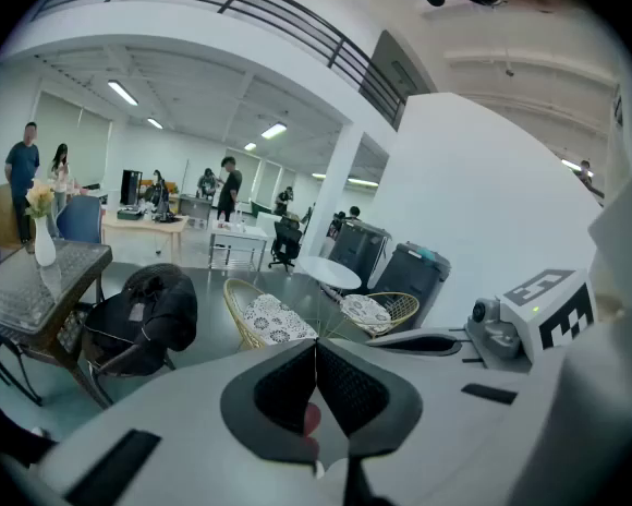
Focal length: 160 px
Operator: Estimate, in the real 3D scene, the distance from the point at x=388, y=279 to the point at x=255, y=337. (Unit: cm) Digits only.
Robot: 139
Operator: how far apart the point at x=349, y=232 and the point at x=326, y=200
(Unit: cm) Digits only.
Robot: 53
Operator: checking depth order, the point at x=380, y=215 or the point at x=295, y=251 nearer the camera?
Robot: point at x=380, y=215
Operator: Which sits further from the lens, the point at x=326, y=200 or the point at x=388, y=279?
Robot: point at x=326, y=200
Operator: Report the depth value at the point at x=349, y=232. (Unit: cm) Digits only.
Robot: 190
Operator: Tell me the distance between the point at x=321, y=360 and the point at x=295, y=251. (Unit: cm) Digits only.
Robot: 248
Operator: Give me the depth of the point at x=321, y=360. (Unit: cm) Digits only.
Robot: 9
